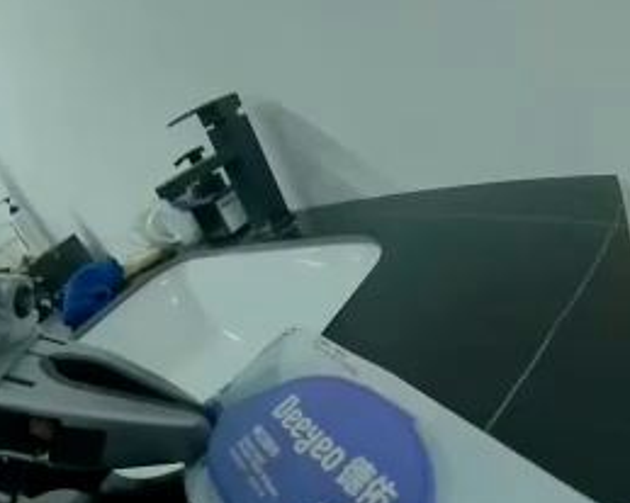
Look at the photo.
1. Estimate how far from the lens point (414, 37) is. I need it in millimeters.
about 337 mm
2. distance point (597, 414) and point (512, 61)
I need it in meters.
about 0.305 m
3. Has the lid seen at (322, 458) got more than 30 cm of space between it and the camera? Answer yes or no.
no
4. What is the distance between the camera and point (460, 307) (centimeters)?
about 21.6 cm
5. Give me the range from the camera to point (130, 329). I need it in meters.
about 0.528 m
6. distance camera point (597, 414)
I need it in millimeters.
about 117 mm
